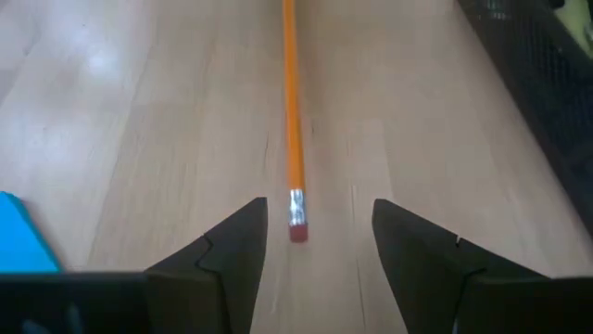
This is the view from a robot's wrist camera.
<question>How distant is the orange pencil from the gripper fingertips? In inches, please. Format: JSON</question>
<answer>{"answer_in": 0.8}</answer>
